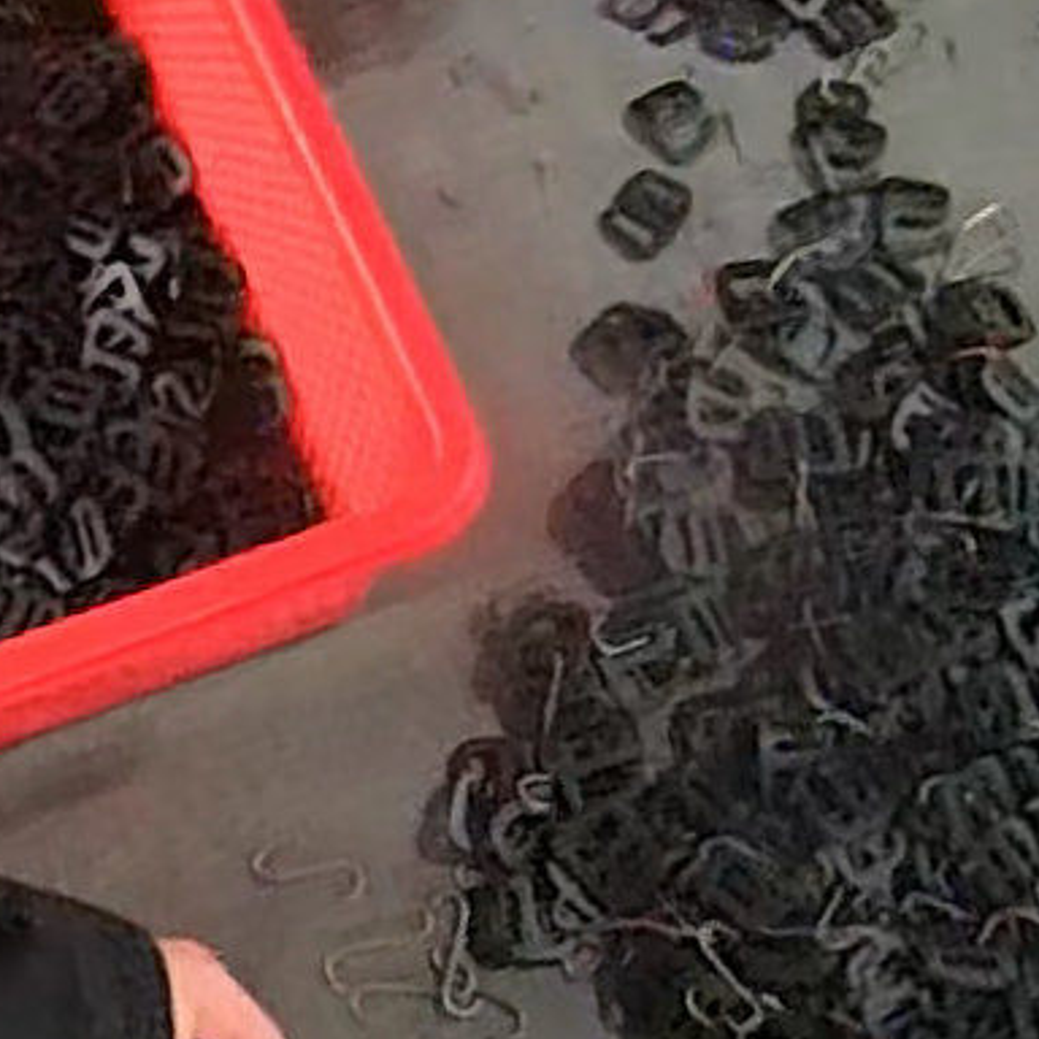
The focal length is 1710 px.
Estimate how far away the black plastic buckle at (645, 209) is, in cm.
62.0
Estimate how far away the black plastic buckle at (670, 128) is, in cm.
63.7
